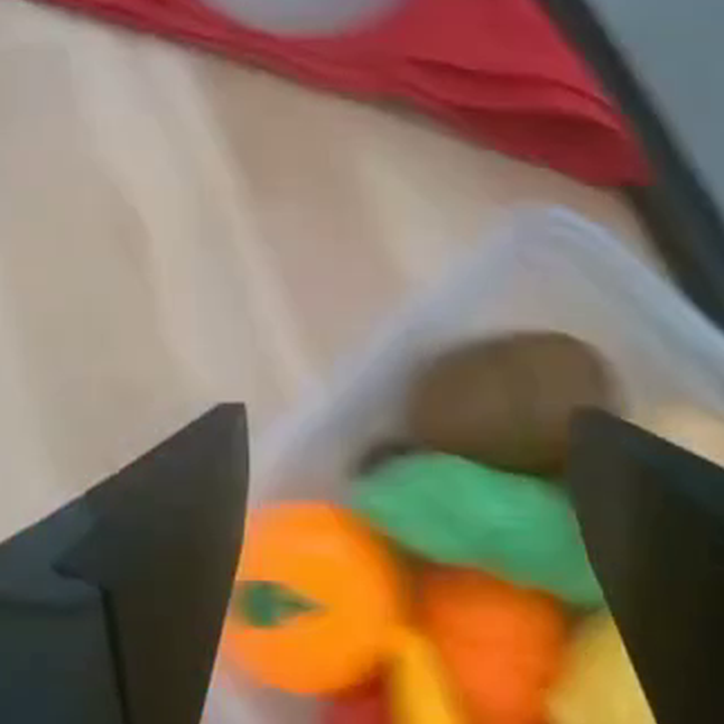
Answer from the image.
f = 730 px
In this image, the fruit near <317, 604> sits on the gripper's left.
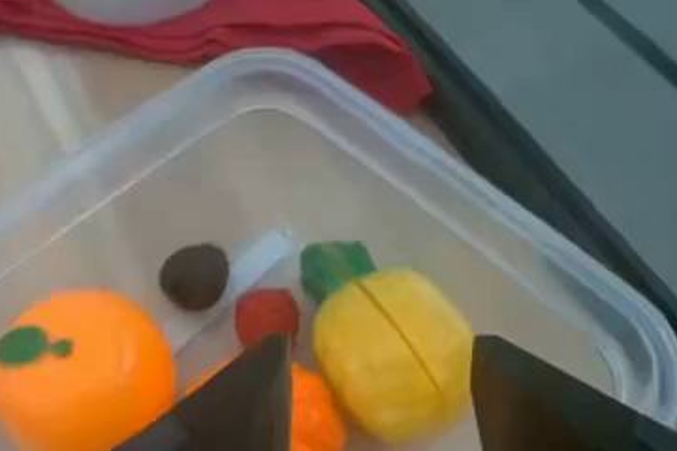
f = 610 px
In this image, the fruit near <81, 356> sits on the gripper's left.
